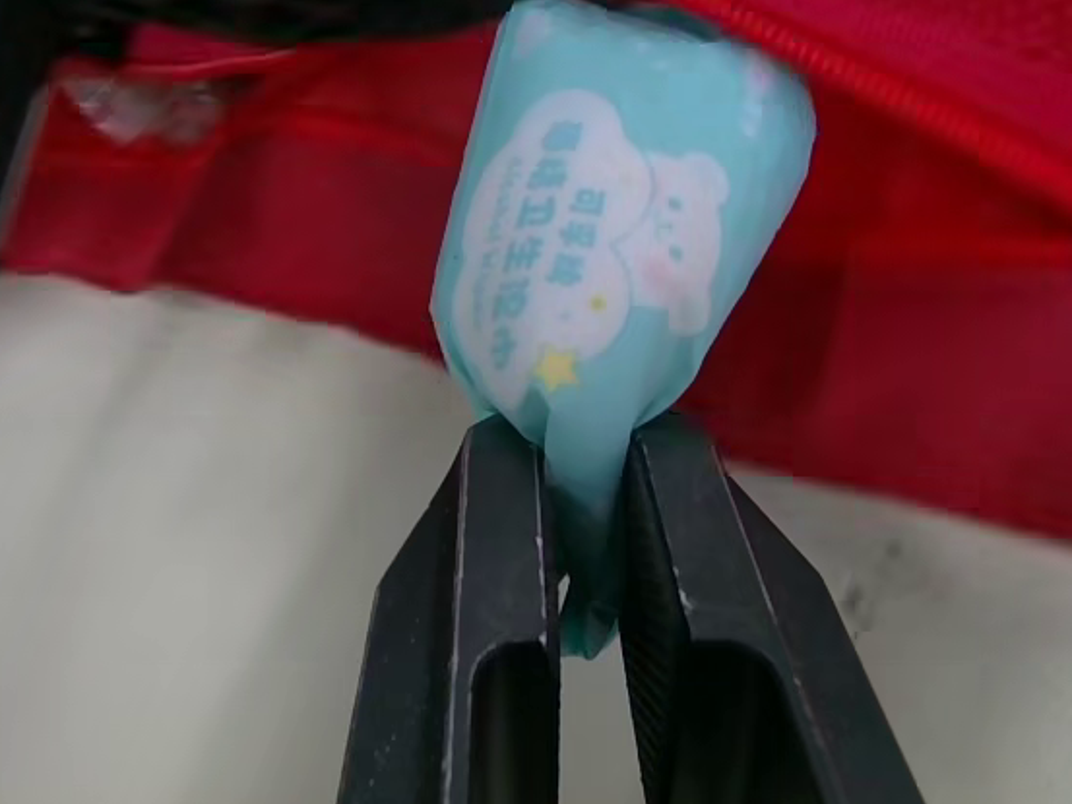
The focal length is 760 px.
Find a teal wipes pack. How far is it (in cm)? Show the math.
Pixel: (640, 150)
Endpoints: (440, 257), (698, 365)
Size in the image = sqrt((698 - 440)^2 + (365 - 257)^2) = 280 px
Physical size: about 3.0 cm
Distance from the camera = focal length * physical size / size in the image = 760 * 3.0 / 280 = 8.1 cm
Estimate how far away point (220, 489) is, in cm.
15.4
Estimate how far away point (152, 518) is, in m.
0.157
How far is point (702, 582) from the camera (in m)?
0.062
